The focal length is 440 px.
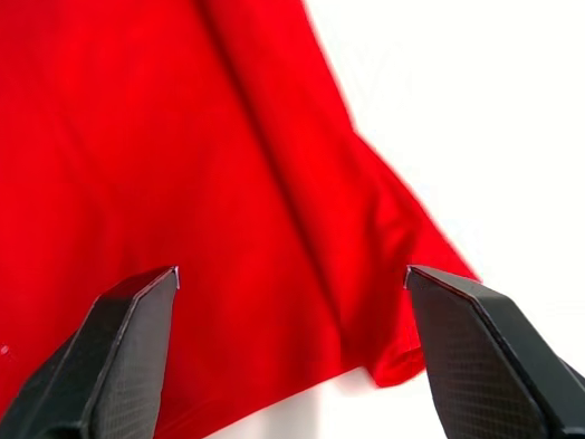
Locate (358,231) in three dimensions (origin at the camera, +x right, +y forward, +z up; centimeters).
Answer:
(2.5, 17.0, -0.5)

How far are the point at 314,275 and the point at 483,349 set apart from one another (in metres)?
0.089

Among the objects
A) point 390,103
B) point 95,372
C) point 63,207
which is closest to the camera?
point 95,372

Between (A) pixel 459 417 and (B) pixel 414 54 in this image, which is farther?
(B) pixel 414 54

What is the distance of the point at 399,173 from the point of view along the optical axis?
18.6 centimetres

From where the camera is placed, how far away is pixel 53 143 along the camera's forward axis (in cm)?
15.9

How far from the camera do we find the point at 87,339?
0.207 ft

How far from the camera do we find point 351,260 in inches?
6.40

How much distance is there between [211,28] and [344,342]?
14.7 centimetres

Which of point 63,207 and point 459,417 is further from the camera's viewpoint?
point 63,207

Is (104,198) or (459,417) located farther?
(104,198)

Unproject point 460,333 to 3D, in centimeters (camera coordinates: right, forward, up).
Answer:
(2.9, 7.6, -2.0)

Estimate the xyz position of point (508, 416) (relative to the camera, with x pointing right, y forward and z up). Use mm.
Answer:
(31, 63, -28)

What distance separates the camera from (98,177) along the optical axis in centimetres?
15.7

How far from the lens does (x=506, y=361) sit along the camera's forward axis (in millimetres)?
64

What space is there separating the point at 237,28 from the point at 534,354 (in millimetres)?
177

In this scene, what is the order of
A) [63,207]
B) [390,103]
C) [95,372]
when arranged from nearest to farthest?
[95,372] → [63,207] → [390,103]

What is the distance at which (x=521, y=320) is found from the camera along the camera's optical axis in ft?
0.230

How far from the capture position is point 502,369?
2.52 inches

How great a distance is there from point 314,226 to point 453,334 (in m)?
0.089

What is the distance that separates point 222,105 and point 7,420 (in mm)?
148

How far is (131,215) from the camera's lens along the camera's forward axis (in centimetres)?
15.4

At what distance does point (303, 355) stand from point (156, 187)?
8.0cm
